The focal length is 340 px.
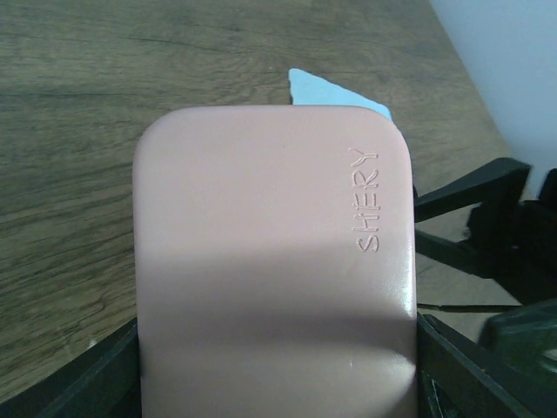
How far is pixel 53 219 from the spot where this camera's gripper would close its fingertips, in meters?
0.14

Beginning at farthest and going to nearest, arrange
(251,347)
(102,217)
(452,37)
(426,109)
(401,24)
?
(452,37)
(401,24)
(426,109)
(102,217)
(251,347)

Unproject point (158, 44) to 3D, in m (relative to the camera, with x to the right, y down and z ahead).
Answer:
(-0.089, -0.120, 0.244)

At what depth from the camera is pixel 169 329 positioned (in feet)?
0.25

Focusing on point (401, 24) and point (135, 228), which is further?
point (401, 24)

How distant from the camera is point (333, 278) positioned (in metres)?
0.08

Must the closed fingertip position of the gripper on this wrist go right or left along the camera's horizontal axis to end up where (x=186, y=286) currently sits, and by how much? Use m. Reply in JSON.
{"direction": "left", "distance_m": 0.022}

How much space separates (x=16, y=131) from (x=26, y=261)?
70 millimetres

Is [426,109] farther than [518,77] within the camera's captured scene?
No

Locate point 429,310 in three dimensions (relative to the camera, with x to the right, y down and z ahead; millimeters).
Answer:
(133, 89, 306)

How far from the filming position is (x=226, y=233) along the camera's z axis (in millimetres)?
77

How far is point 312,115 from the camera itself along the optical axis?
7.9 cm

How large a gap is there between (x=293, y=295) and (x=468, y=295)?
336 millimetres

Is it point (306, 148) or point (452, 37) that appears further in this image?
point (452, 37)

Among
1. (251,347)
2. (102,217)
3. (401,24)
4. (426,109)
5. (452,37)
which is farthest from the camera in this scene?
(452,37)

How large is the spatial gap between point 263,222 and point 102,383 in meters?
0.05

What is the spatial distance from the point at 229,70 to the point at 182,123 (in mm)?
217

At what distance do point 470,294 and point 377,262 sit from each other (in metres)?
0.33

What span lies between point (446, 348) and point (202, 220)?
0.06 meters

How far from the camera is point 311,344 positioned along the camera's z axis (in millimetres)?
77

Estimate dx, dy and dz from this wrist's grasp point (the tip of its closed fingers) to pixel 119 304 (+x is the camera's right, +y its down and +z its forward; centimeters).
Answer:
(-8.5, 1.3, 8.1)

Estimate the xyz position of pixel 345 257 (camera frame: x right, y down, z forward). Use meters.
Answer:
(0.015, 0.010, 0.078)

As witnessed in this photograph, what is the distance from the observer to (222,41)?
0.916ft

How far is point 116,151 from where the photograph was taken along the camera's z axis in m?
0.20

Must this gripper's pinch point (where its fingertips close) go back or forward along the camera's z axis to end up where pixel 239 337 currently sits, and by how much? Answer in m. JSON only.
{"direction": "back", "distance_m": 0.018}

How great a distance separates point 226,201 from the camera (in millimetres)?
77

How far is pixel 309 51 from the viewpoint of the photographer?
33.7 centimetres
